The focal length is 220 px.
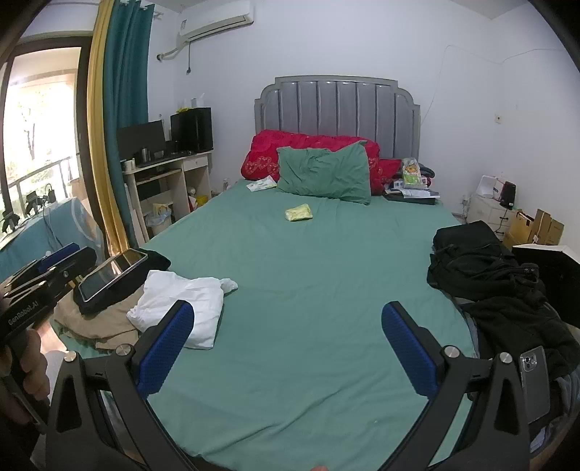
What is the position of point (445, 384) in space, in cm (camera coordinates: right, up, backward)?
(5.0, -4.7, -4.7)

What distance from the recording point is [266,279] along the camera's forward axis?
63.2 cm

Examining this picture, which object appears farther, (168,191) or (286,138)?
(168,191)

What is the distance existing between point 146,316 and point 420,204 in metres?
1.423

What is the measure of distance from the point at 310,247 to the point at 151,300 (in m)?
0.544

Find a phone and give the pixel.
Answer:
(535,384)

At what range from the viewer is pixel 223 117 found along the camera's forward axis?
1.870m

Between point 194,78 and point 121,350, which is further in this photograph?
point 194,78

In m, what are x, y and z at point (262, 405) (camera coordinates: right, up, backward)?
(-0.048, -0.286, -0.304)

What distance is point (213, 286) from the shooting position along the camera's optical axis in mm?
505

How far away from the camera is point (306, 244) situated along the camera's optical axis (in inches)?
31.76

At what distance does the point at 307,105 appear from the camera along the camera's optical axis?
5.411 ft

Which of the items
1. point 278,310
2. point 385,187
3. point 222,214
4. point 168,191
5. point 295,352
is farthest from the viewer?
point 168,191

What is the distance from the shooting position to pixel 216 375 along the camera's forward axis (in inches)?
14.04

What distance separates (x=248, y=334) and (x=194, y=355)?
0.131 meters

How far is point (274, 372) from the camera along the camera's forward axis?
371 millimetres

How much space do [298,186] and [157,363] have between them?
1.332 m

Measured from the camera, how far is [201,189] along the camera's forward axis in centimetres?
212.2
